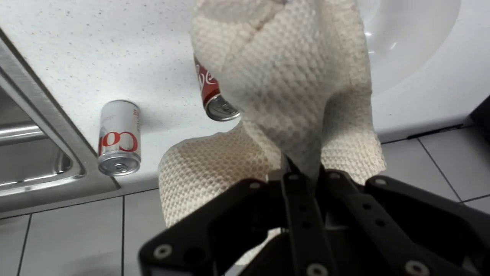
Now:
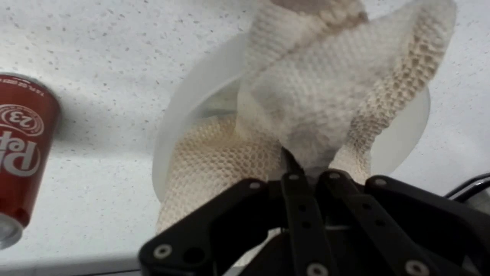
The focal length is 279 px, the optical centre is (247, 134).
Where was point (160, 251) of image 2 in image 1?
on the gripper
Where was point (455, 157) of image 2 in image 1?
out of view
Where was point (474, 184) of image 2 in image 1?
out of view
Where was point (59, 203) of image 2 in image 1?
hidden
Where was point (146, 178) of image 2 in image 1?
hidden
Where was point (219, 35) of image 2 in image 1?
out of view
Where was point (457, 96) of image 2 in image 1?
out of view
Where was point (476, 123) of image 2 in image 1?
out of view
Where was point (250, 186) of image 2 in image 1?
on the gripper
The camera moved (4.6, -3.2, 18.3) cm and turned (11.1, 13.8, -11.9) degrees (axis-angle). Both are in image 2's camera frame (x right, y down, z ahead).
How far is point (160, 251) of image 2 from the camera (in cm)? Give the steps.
Same point in image 1: it moves with the camera, so can't triangulate
Estimated depth ≈ 8.4 cm
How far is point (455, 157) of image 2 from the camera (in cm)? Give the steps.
Same point in image 1: out of view, so can't triangulate
Estimated depth ≈ 45.8 cm
